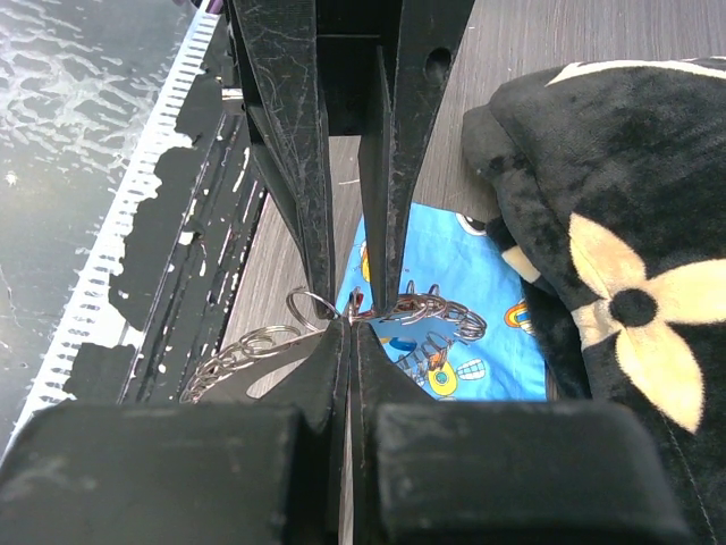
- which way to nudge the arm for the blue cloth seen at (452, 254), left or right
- right
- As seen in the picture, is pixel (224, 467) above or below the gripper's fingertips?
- below
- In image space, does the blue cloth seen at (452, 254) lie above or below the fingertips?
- above
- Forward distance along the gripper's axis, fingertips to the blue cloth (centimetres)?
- 19.5 cm
